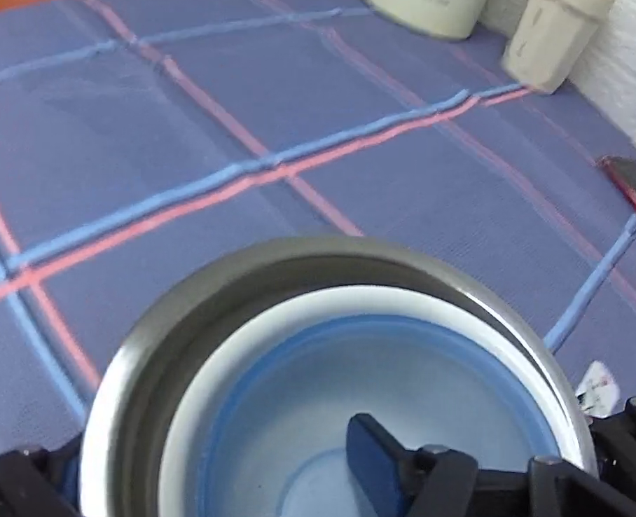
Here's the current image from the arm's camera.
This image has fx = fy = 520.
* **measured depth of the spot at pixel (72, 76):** 29.3 cm
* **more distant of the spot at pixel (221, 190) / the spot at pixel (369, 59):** The spot at pixel (369, 59)
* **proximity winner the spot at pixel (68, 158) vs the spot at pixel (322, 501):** The spot at pixel (322, 501)
